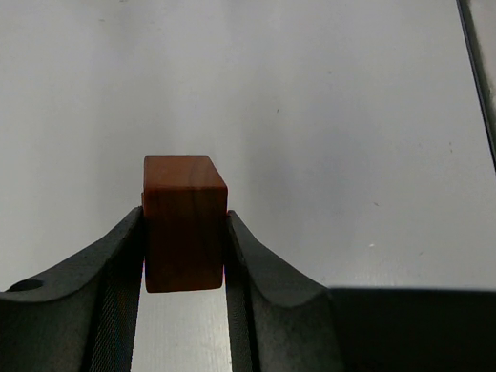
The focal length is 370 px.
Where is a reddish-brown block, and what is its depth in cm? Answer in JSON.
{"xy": [185, 190], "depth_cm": 13.1}
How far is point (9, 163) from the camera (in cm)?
45.0
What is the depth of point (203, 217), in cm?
13.5
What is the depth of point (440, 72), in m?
0.377
